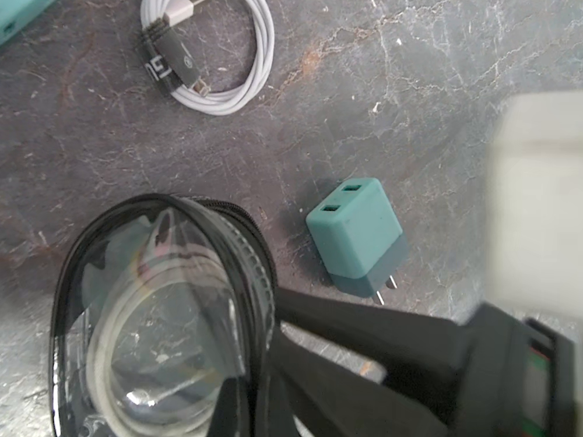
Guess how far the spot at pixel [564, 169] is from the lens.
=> Approximately 54 millimetres
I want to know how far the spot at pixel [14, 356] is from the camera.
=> Approximately 134 millimetres
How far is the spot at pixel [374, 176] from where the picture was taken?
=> Approximately 246 millimetres
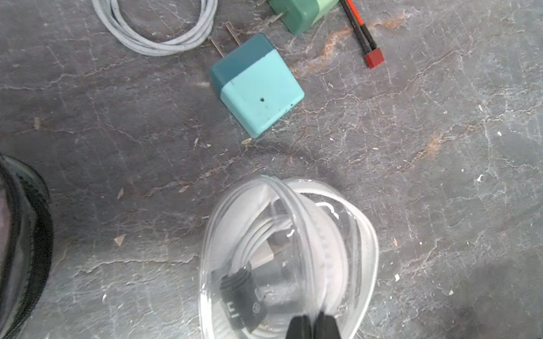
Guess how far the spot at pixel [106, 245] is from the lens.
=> Approximately 177 millimetres
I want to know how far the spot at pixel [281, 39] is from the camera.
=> Approximately 208 millimetres
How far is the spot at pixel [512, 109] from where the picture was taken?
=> Approximately 249 millimetres
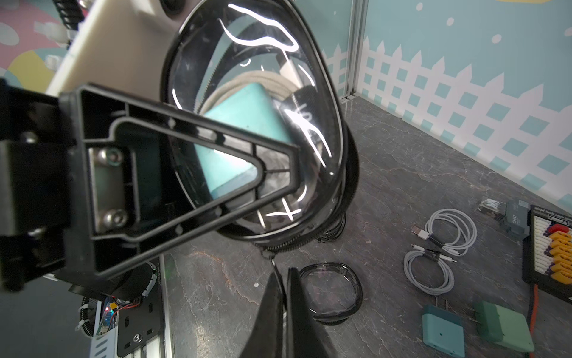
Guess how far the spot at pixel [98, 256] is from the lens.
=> Approximately 67 millimetres
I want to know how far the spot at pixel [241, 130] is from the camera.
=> Approximately 72 millimetres
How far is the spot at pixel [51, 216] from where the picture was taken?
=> Approximately 66 millimetres
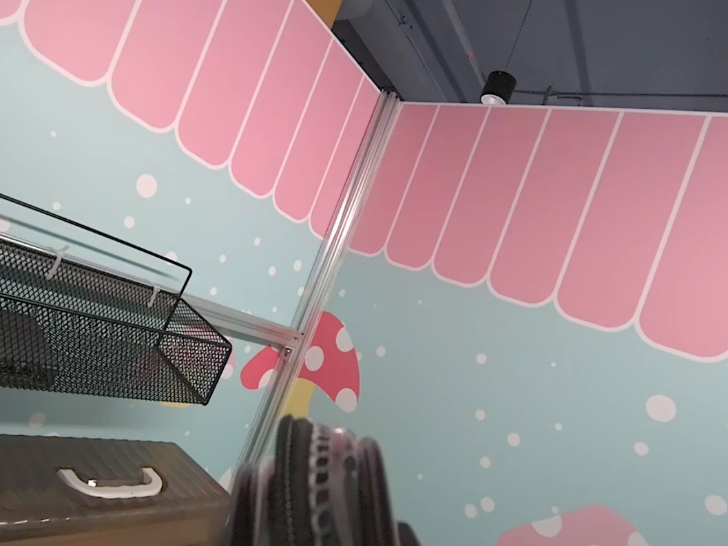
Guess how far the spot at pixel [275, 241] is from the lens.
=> Approximately 858 millimetres
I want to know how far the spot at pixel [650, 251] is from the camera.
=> Approximately 688 millimetres
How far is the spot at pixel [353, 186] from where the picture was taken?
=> Approximately 972 millimetres
